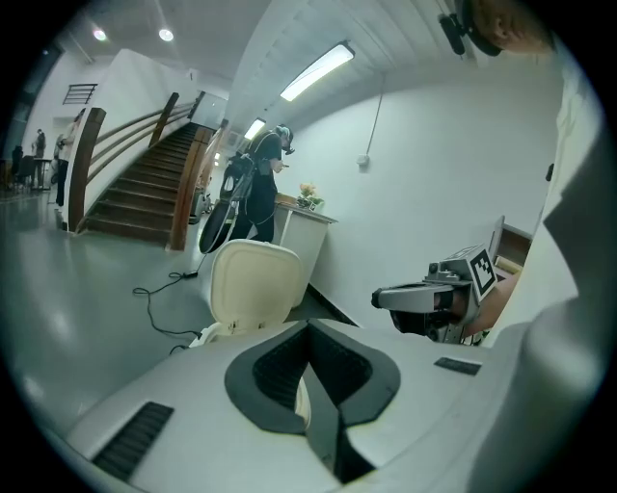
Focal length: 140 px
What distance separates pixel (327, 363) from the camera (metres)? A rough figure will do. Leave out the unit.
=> 0.08
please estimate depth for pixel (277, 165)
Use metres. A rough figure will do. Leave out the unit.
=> 1.08
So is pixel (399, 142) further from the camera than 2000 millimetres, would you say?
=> No
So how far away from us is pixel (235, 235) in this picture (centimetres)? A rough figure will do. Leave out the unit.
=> 123
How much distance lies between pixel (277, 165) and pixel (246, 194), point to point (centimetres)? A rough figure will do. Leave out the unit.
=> 35
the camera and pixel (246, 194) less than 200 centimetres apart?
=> Yes
